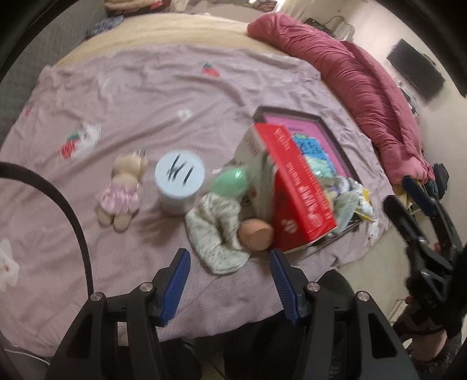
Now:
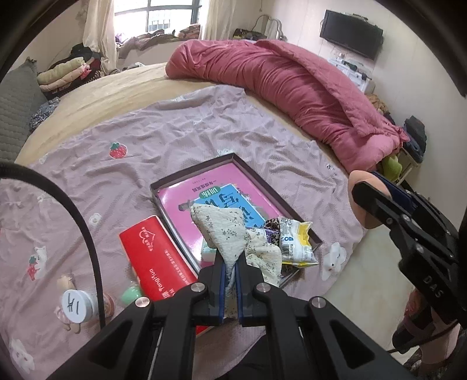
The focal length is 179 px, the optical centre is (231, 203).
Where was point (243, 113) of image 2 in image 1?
[320, 92]
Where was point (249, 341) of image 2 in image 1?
[320, 270]
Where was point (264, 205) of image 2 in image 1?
[338, 165]
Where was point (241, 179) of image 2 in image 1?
[322, 139]
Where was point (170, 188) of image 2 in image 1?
[271, 117]
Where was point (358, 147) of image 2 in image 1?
[402, 159]
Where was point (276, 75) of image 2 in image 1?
[353, 75]
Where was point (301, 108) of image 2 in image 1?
[366, 110]
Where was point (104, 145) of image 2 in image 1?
[194, 61]
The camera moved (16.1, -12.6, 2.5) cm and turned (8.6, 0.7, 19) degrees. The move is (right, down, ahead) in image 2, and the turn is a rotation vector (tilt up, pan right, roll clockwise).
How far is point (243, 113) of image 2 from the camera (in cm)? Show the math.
In image 1: (320, 92)
Lens distortion: too large to triangulate
Estimated depth ≈ 63.6 cm
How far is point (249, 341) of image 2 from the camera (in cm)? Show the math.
In image 1: (320, 270)
Lens distortion: too large to triangulate
Estimated depth ≈ 23.3 cm
